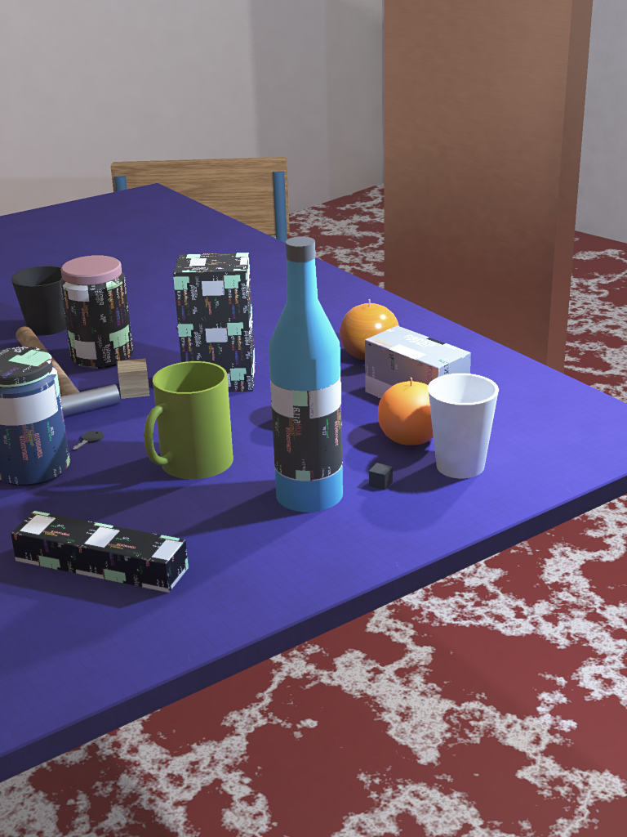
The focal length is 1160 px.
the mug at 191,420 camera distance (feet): 4.3
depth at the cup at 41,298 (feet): 5.6
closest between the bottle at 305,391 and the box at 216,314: bottle
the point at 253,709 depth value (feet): 7.6
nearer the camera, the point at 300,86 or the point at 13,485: point at 13,485
